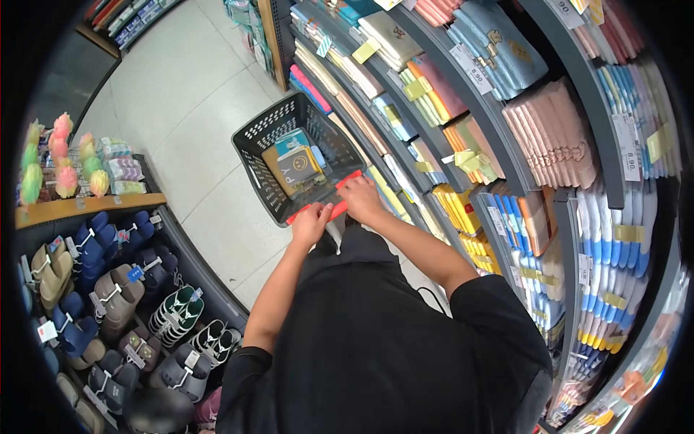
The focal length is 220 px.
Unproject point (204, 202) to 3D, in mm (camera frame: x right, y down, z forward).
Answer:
(-1094, -142, 1337)

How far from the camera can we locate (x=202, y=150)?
1280 mm

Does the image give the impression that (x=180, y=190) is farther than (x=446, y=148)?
Yes

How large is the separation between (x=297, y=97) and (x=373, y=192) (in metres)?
0.672

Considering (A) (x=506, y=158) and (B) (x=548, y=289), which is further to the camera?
(B) (x=548, y=289)

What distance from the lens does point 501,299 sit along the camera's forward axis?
274 mm

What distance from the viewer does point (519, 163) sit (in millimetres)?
339

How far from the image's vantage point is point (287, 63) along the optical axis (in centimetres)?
96.2

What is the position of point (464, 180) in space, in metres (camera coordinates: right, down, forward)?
(0.308, -0.118, 0.571)

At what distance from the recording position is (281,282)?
431mm

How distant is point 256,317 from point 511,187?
57.7 centimetres

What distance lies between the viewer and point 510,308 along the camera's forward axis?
0.810 feet

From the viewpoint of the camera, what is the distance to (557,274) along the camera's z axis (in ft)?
1.380

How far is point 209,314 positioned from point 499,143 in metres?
1.707

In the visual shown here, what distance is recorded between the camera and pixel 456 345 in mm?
201

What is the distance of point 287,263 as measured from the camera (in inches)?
17.82

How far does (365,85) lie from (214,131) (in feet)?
4.121

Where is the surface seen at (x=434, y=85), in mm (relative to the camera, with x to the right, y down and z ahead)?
(183, -316, 420)

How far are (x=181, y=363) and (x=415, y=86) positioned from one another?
1.383 m

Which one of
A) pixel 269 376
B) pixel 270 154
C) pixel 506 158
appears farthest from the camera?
pixel 270 154

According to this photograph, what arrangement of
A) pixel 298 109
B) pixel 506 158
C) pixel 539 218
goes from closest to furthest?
1. pixel 506 158
2. pixel 539 218
3. pixel 298 109

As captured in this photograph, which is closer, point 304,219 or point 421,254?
point 421,254

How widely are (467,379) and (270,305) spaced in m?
0.371
